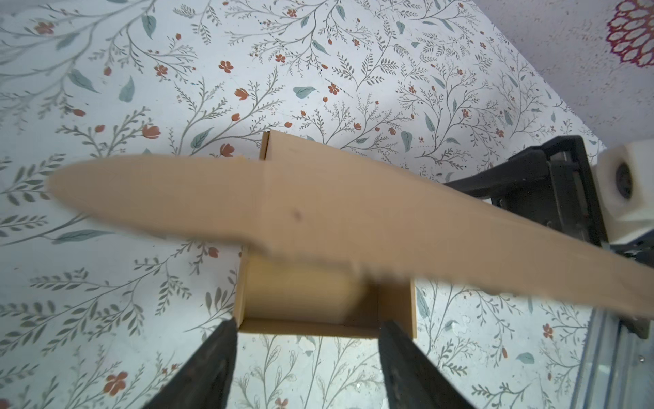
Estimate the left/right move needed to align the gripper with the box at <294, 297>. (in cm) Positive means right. -1.6
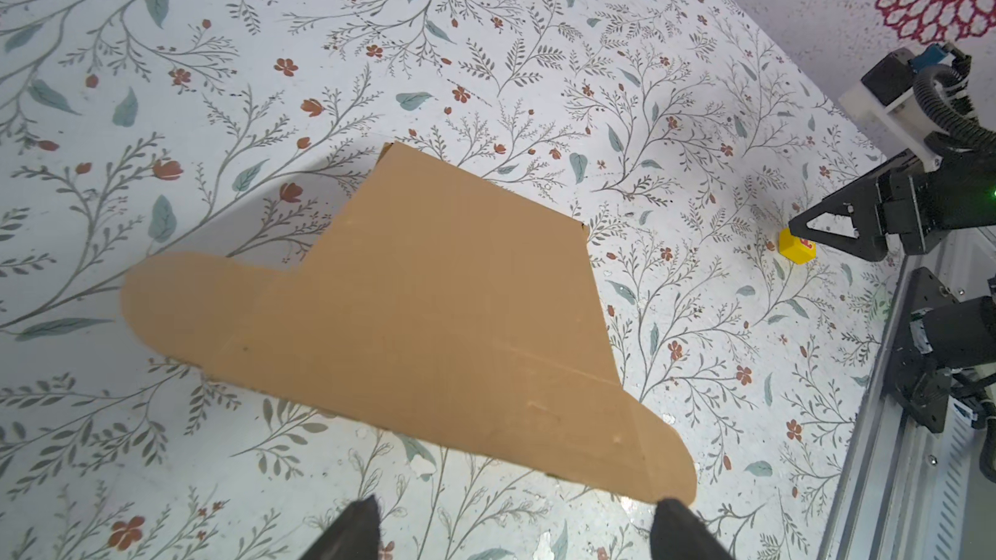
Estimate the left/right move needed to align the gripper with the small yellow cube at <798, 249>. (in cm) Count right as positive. +28.8
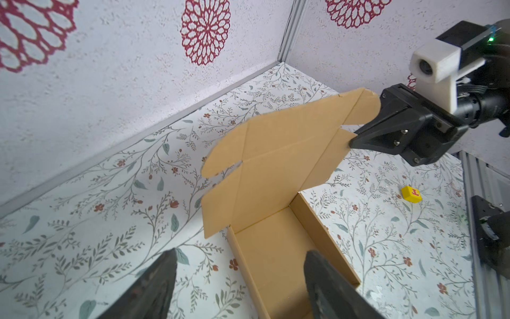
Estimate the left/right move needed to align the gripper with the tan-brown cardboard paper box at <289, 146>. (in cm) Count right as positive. +5.0
